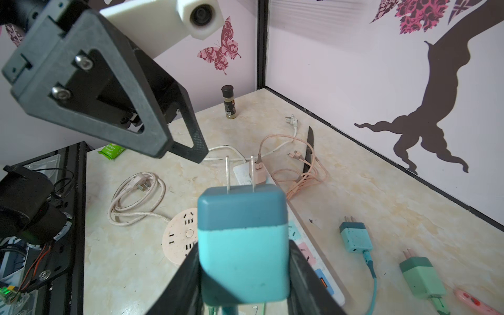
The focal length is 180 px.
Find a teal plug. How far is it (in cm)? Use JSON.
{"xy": [417, 269], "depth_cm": 27.5}
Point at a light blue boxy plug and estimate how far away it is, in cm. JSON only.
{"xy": [242, 218], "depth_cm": 7.8}
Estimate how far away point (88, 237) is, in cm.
36.8
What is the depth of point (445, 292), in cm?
25.4
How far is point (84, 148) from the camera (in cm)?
57.2
